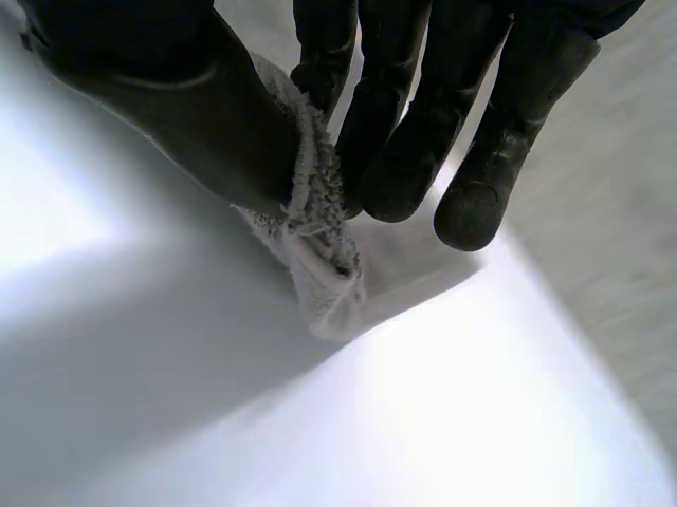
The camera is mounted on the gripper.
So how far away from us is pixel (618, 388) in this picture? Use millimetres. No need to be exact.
552

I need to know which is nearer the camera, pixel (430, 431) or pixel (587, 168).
pixel (430, 431)

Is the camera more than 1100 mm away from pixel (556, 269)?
no

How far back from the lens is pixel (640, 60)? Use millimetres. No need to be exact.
479

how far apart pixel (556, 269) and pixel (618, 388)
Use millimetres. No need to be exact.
174

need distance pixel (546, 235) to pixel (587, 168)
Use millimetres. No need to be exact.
100

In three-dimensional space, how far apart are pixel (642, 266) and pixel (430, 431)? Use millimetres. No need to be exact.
439

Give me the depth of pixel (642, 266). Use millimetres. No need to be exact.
518

